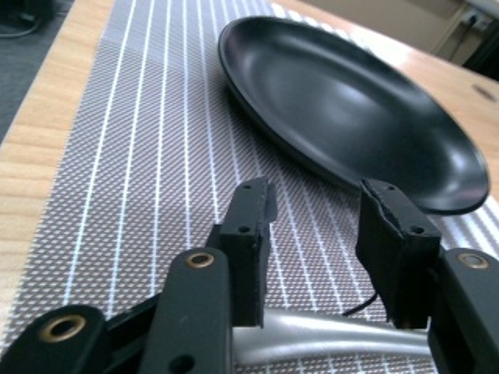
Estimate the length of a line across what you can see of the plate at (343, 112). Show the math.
Physical size ≈ 19.5 cm
Opposite edges: (221, 32), (480, 204)
Apparent size = √((480 - 221)² + (204 - 32)²) = 311 px
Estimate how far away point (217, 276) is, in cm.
6.4
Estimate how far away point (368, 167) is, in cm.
22.4
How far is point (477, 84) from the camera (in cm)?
56.4
